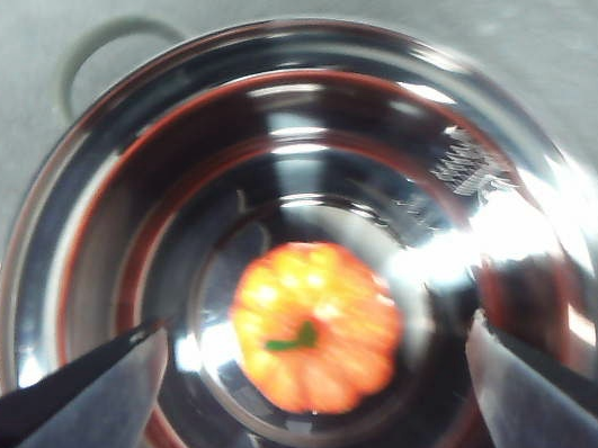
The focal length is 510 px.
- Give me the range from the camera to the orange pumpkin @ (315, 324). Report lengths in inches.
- 8.4 in
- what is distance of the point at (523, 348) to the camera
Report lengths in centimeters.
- 11.1 cm
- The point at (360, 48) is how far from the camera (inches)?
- 8.2 in
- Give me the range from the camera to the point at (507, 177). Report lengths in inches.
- 8.5 in
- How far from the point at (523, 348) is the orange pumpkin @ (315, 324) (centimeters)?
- 11.1 cm
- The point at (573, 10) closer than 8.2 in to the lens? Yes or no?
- No
